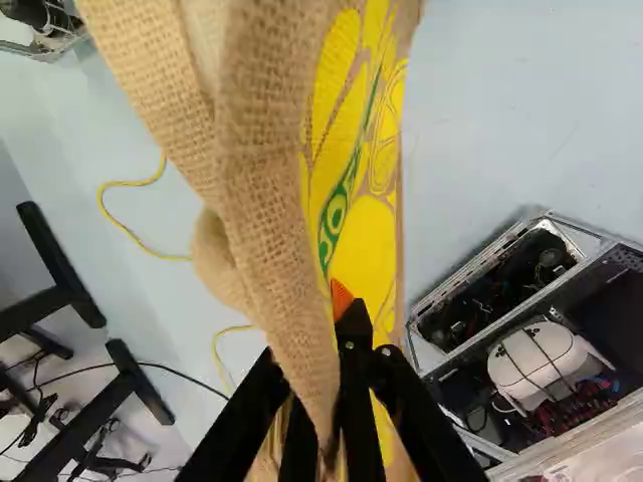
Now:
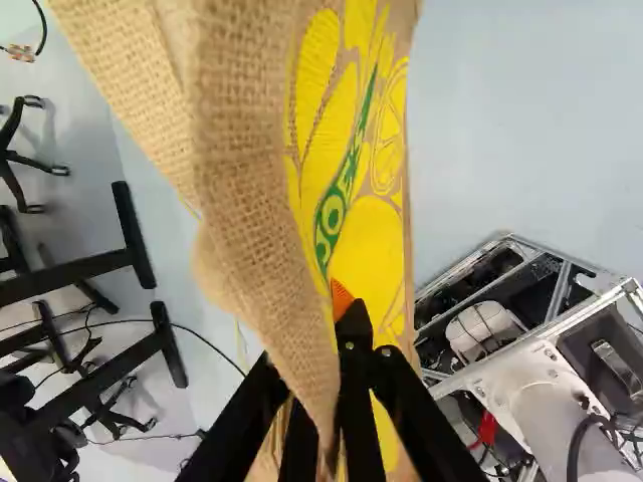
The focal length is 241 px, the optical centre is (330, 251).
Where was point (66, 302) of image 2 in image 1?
[16, 352]
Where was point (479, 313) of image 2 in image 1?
[540, 347]
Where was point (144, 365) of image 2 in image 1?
[122, 406]
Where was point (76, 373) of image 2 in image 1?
[50, 424]
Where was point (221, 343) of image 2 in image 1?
[202, 376]
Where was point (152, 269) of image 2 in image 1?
[96, 305]
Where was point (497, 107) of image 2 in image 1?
[520, 35]
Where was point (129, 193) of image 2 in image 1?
[42, 216]
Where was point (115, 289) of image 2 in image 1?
[62, 332]
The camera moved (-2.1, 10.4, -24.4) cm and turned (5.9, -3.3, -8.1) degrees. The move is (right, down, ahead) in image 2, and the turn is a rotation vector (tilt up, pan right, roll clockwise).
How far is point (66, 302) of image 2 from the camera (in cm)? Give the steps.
In image 1: (16, 352)
Lens distortion: too large to triangulate
Depth ≈ 156.8 cm
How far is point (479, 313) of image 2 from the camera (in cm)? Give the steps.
In image 1: (540, 347)
Lens distortion: small
Corrected for the turn = (540, 347) rotated by (-5.9, 3.3, 8.1) degrees = (559, 417)
Parallax in y = 417 − 313 = 104 px
Pixels from centre = 417 − 251 = 166 px
Depth = (focal length × move down − pixels from centre × move ahead) / parallax = (241 × 10.4 − 166 × (-24.4)) / 104 = (2506.4 − (-4050.4)) / 104 = 6556.8 / 104 = 63.0 cm
